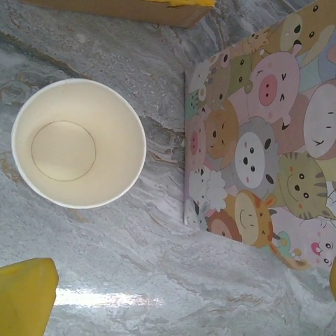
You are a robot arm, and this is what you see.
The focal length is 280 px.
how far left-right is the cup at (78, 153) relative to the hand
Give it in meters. 0.12 meters left.
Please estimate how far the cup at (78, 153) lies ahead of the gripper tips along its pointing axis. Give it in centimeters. 19 centimeters.
